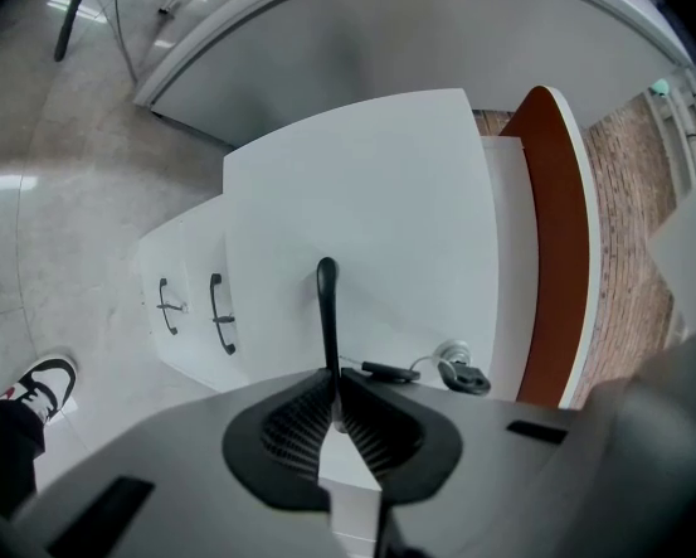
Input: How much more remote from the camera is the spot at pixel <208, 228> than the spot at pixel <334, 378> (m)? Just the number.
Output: 0.129
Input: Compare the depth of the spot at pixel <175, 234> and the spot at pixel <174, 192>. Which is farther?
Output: spot at pixel <174, 192>
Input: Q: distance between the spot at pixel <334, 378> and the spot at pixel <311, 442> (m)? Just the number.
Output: 0.038
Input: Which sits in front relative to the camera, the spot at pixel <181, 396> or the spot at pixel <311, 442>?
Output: spot at pixel <311, 442>
